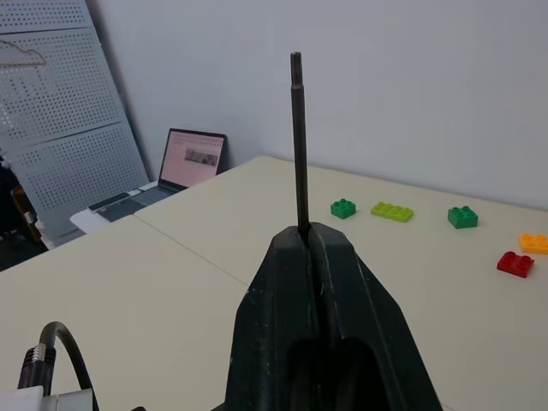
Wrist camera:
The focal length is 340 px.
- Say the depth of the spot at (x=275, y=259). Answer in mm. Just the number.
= 74
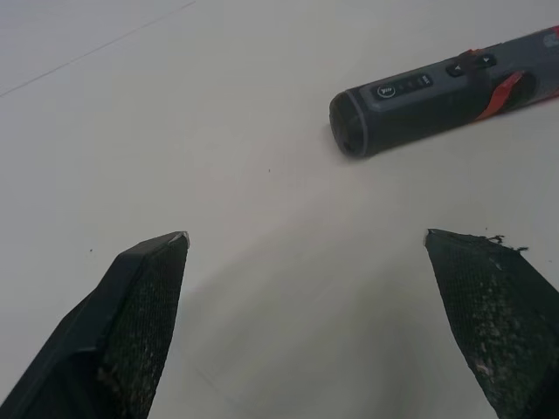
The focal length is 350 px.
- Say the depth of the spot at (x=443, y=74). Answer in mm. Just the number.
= 158
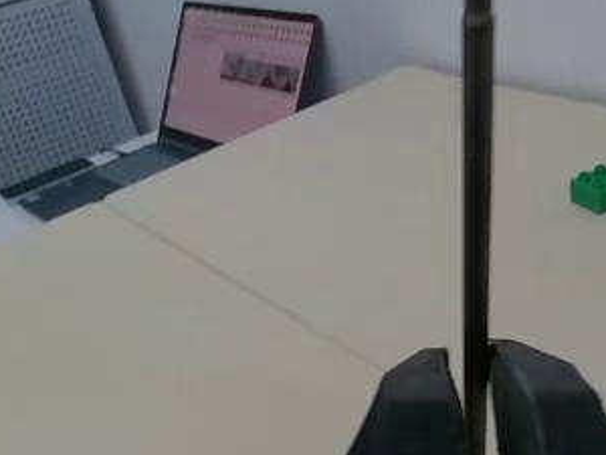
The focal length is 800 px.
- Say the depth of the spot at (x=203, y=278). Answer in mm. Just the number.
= 593
